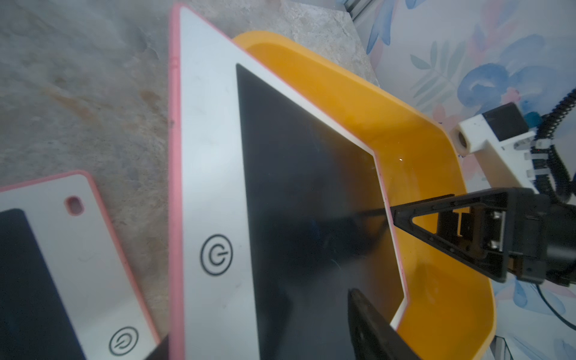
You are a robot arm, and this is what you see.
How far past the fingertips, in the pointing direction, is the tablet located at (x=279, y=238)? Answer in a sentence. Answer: The fingertips would draw even with the tablet located at (x=279, y=238) after a forward move of 0.9 cm.
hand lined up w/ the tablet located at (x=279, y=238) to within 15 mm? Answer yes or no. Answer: no
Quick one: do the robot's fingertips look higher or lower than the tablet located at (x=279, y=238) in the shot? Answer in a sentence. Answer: The robot's fingertips are lower in the shot.
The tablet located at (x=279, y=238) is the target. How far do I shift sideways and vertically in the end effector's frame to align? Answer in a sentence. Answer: The sideways and vertical offset from the gripper's axis to the tablet located at (x=279, y=238) is 0.2 cm left and 2.6 cm up.
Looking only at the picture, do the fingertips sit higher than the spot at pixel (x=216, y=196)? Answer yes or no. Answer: No.
